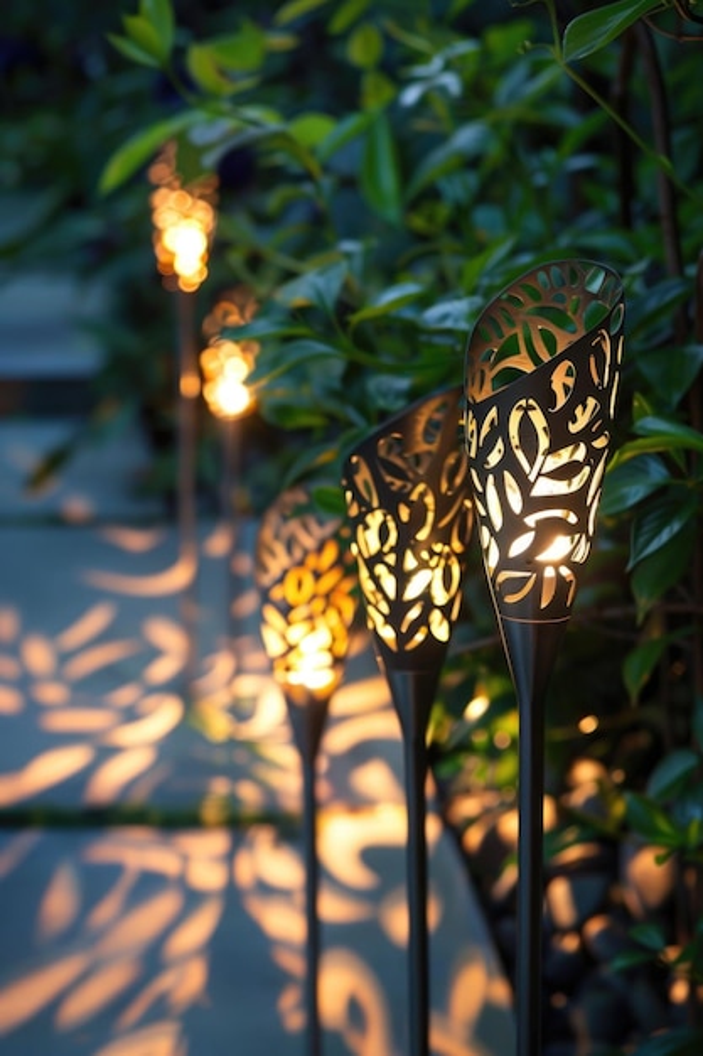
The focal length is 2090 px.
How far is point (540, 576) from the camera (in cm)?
139.1
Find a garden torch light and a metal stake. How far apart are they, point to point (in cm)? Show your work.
Garden torch light: at (184, 275), depth ≈ 247.4 cm
Metal stake: at (187, 481), depth ≈ 269.2 cm
Offset in the image plane ≈ 23.9 cm
Depth offset = 269.2 - 247.4 = 21.8 cm
Straight-line distance = √(offset in the image plane² + depth offset²) = √(23.9² + 21.8²) = 32.3 cm
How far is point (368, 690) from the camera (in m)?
2.658
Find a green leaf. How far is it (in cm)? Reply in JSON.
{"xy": [381, 171], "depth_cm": 188.4}
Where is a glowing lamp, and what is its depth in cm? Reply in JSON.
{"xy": [181, 223], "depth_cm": 246.7}
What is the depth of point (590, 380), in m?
1.367
